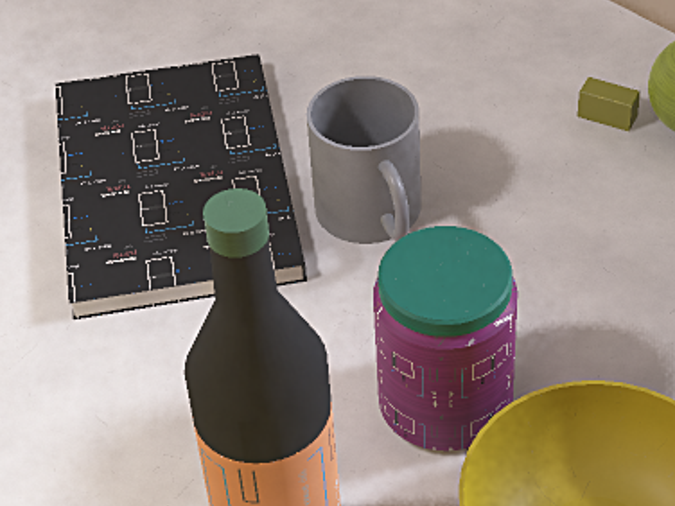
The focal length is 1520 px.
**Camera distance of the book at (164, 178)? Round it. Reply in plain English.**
Depth: 1.16 m.

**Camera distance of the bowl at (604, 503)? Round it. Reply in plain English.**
Depth: 0.96 m.

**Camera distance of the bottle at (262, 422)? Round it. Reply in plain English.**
Depth: 0.79 m.

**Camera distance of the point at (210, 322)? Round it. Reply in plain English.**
Depth: 0.78 m.

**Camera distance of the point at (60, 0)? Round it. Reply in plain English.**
Depth: 1.36 m.

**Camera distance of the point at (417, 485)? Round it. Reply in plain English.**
Depth: 0.98 m.

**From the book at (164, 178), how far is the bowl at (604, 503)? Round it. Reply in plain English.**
Close to 0.42 m.

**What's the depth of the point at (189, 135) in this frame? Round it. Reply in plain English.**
Its depth is about 1.19 m.

